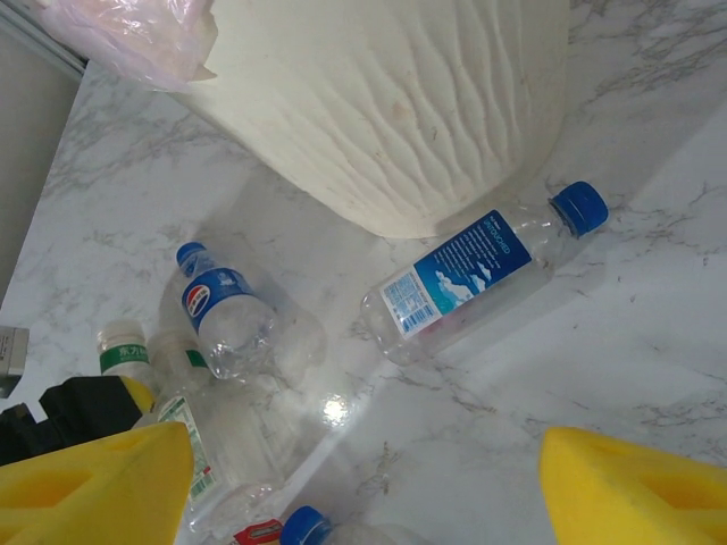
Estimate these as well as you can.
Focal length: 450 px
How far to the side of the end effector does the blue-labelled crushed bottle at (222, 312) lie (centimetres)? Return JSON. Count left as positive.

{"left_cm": 11.1}

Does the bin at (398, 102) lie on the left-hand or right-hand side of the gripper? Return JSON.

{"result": "right"}

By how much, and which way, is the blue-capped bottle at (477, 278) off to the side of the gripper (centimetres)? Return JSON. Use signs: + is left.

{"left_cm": -6.5}

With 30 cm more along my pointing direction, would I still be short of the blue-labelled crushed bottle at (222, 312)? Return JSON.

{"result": false}

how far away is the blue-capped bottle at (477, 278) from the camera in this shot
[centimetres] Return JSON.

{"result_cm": 26.4}

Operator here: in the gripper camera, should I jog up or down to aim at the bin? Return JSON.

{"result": "up"}

